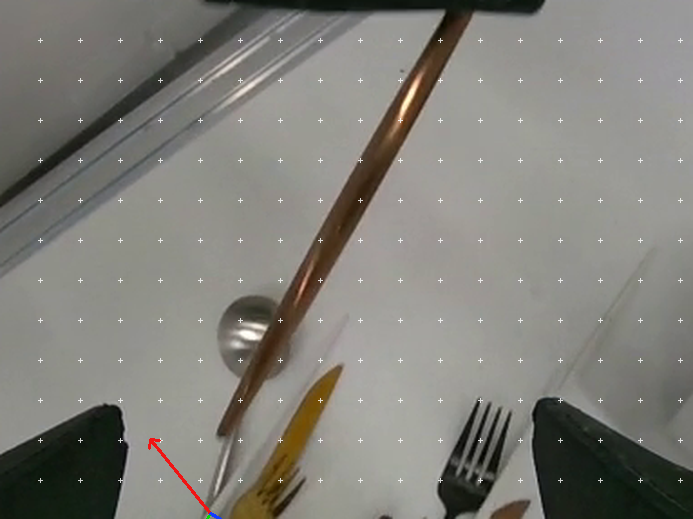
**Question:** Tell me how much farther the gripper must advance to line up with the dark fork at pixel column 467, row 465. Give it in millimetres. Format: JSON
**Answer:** {"result_mm": 108}

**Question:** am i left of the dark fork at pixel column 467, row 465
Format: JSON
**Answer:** {"result": true}

